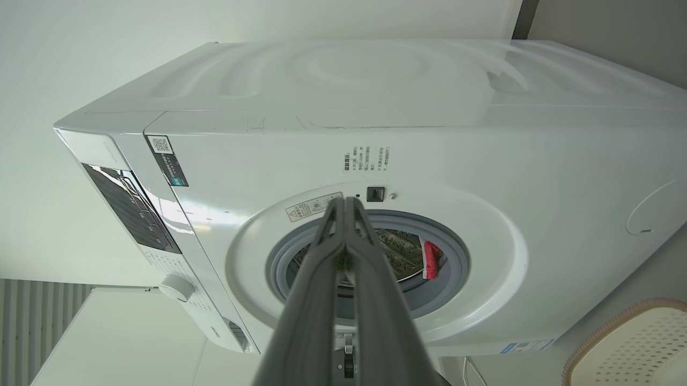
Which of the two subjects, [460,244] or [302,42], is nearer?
[460,244]

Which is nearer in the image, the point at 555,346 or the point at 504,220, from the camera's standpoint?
the point at 504,220

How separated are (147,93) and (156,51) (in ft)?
1.73

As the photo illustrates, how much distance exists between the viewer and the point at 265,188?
0.31 m

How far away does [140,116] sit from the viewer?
0.29 m

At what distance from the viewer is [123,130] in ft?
0.88

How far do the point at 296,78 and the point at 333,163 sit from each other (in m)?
0.19

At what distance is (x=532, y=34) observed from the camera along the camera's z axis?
70.3cm

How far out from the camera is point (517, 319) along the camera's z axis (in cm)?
51.7

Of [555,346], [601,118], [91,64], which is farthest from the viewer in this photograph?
[91,64]

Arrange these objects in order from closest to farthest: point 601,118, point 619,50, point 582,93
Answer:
1. point 601,118
2. point 582,93
3. point 619,50

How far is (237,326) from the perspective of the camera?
54.5 cm

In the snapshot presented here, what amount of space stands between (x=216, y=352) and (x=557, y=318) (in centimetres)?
127.5

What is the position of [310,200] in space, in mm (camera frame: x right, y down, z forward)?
(-40, 15, 344)

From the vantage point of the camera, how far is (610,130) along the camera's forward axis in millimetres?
260

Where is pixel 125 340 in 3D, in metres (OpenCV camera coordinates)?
(-1.022, 0.718, 1.200)

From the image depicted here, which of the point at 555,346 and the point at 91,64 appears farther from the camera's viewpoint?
the point at 91,64

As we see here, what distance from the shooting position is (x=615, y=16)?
0.47 meters

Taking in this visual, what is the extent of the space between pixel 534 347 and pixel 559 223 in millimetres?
481

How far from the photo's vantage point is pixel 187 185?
30.6 centimetres

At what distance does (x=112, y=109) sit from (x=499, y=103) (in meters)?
0.45

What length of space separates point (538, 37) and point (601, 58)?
0.22 m

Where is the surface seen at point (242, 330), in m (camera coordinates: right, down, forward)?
(-0.209, 0.301, 0.554)
